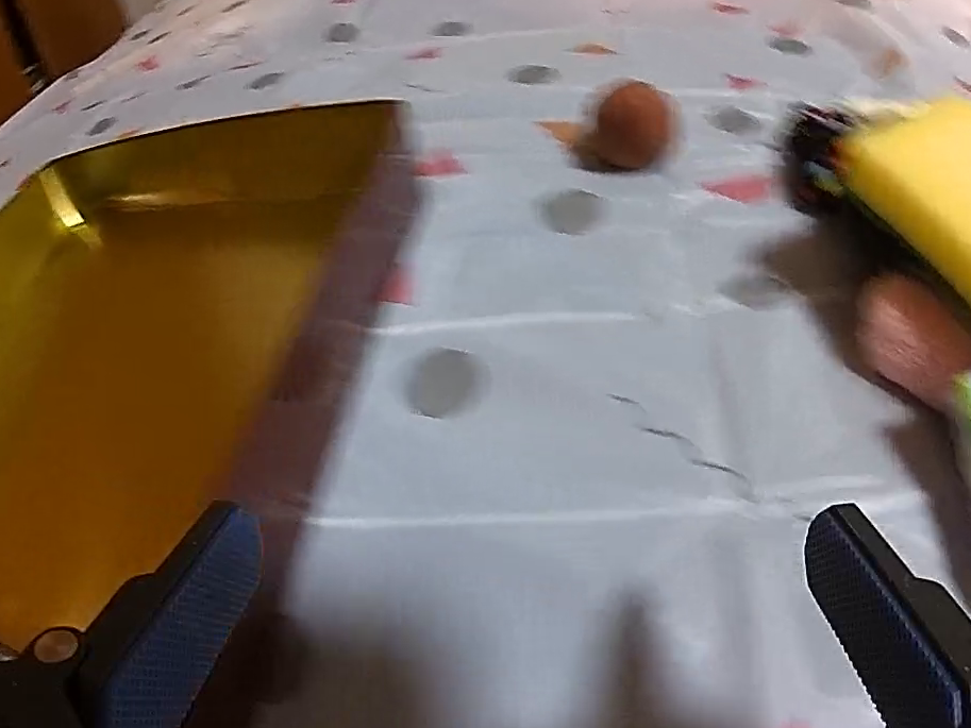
If the image were rotated by 180 degrees, would the black toy lie to the right or left of the brown ball?
[a] left [b] right
[a] left
To move the brown ball farther from the middle of the picture, which way would it have to go, left or right?
[a] left [b] right
[b] right
Suppose a robot must pull the black toy, not push it, so it ends up further off-centre in the image. Which side of the black toy should the gripper hold, right or left?
[a] right [b] left
[a] right
